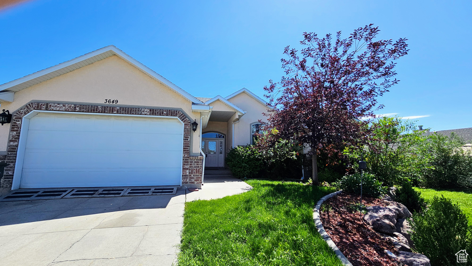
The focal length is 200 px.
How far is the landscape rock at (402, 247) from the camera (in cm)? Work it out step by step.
Edges: (393, 243), (411, 249)
Real span ~ 29.1 cm
Span in pixels = sqrt((411 - 393)**2 + (249 - 243)**2) = 19 px
Distance from the camera = focal length * real span / span in pixels = 200 * 29.1 / 19 = 306.3 cm
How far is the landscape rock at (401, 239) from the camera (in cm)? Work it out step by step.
Edges: (394, 232), (408, 244)
Real span ~ 33.3 cm
Span in pixels = sqrt((408 - 394)**2 + (244 - 232)**2) = 18 px
Distance from the camera = focal length * real span / span in pixels = 200 * 33.3 / 18 = 370.0 cm
